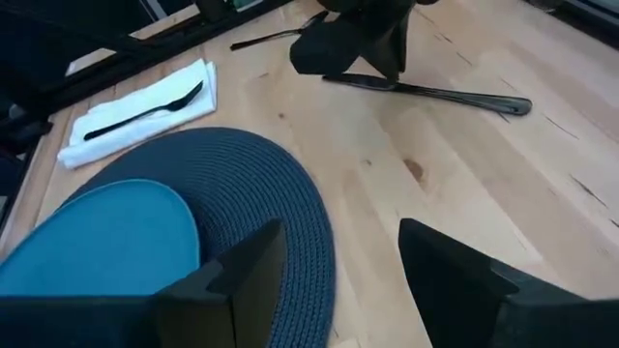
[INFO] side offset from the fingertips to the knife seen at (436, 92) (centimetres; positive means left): -12.0
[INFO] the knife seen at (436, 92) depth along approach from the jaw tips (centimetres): 24.1
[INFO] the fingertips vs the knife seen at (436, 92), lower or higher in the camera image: lower
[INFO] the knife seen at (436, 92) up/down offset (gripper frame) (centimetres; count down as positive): -2.3
